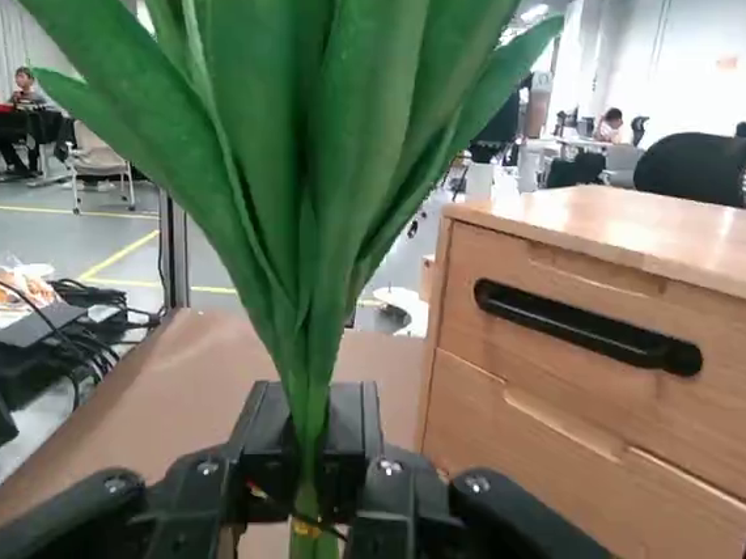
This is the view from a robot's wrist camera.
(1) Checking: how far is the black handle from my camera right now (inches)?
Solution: 16.4
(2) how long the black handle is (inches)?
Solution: 7.7
